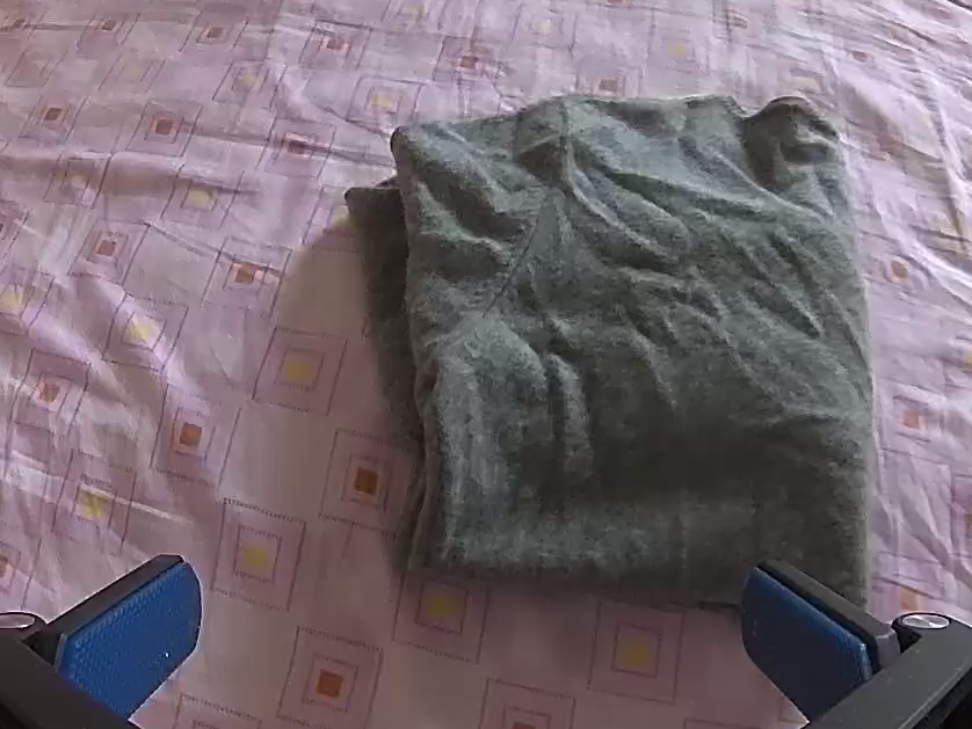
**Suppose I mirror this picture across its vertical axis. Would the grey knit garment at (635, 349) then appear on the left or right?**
Left

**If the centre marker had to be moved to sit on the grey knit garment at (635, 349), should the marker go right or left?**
Right

